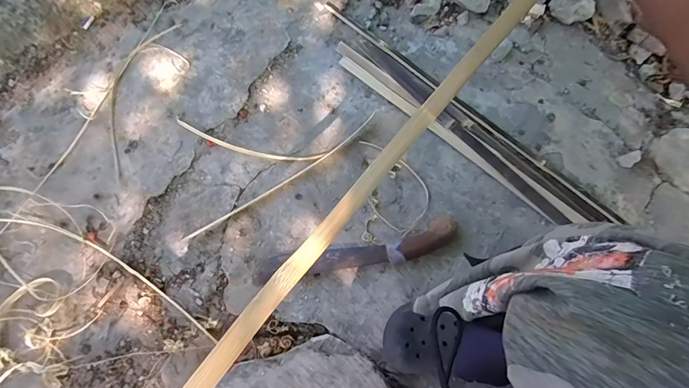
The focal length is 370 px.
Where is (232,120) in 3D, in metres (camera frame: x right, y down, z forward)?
(-0.252, -0.166, 0.843)

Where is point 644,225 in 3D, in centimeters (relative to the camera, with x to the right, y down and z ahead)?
(63.1, 6.7, 78.7)

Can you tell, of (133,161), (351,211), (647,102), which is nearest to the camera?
(351,211)

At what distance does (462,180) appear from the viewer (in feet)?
2.643

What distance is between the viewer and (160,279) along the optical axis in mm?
723

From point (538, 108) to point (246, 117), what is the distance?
678mm

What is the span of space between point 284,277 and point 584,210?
69.4cm

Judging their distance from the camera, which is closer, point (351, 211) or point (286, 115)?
point (351, 211)

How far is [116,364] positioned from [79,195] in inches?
13.90

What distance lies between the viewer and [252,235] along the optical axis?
29.42 inches

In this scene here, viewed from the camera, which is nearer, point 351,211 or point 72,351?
point 351,211

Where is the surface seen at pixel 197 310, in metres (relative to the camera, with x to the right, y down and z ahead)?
(-0.276, 0.219, 0.702)

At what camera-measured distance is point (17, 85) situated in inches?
33.44

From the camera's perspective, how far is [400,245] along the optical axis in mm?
721

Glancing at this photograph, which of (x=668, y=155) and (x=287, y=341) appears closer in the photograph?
(x=287, y=341)

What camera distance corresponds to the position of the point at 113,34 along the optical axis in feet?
2.942

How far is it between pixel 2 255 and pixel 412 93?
2.999ft

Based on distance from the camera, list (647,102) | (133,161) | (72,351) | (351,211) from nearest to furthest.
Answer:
(351,211), (72,351), (133,161), (647,102)

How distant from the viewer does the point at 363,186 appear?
14.62 inches

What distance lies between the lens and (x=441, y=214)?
782 millimetres

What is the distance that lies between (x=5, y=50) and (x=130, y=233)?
0.530 m

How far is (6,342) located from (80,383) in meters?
0.157

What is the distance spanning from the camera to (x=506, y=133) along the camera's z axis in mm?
839
